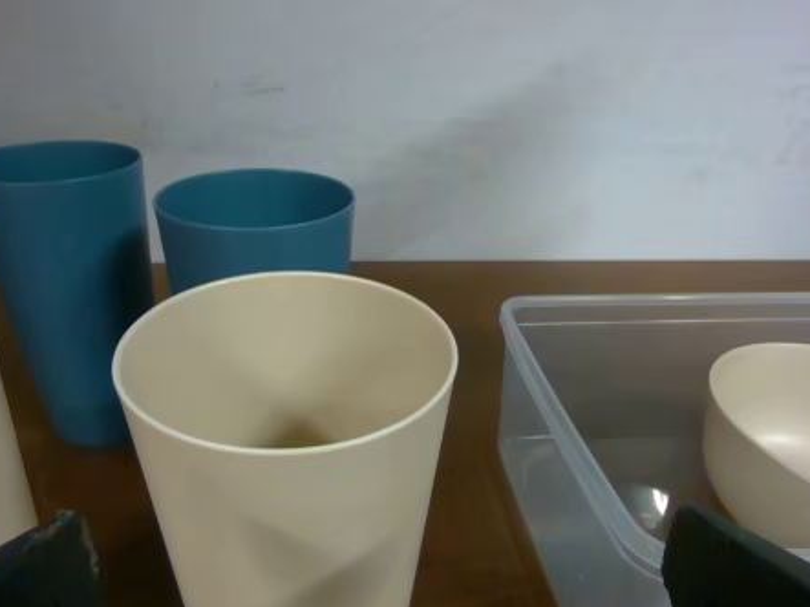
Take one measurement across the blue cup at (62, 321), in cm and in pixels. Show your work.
Real size ≈ 18.0 cm
Edges: (45, 144), (75, 444)
Apparent size = √((75 - 45)² + (444 - 144)²) = 301 px
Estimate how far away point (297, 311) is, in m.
0.201
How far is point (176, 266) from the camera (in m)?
0.270
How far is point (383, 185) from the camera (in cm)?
61.3
